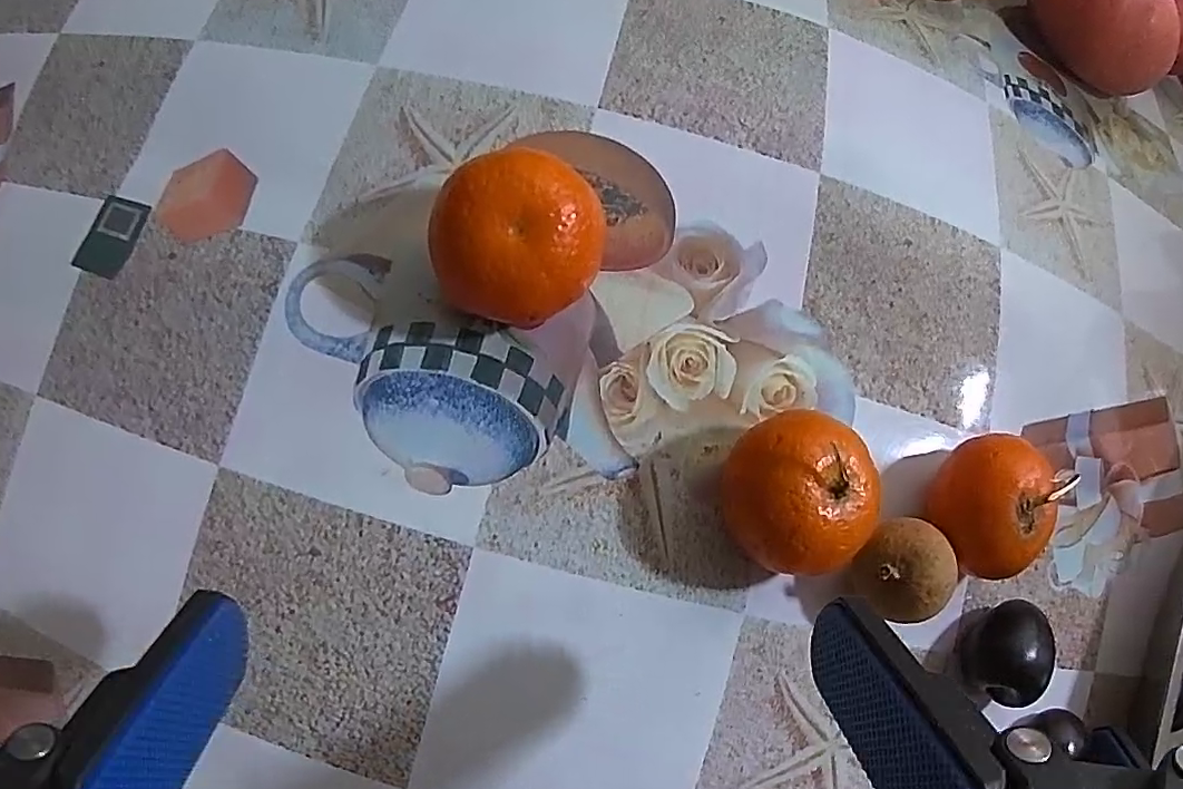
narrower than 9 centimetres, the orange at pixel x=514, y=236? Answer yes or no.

Yes.

